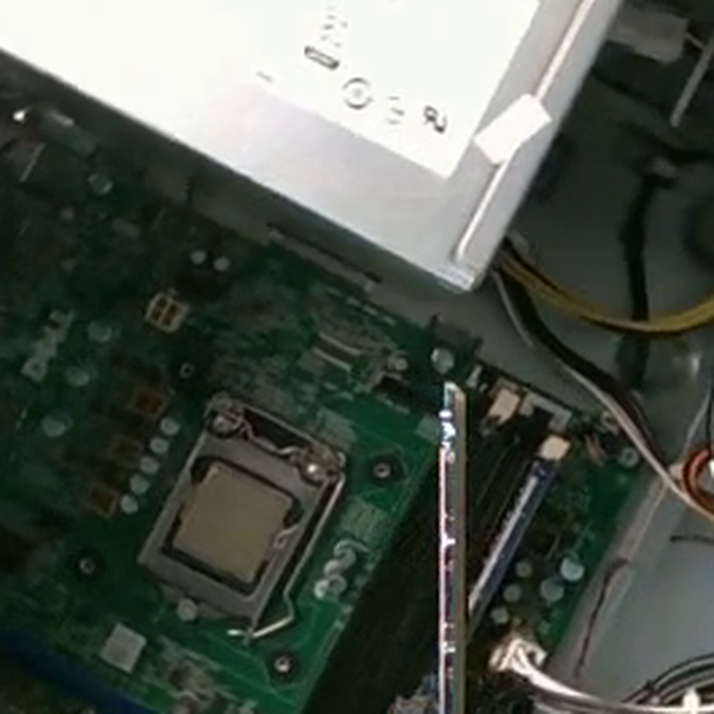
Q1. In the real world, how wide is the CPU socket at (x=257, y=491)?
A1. 5.0 centimetres

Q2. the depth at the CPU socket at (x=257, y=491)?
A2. 36.2 centimetres

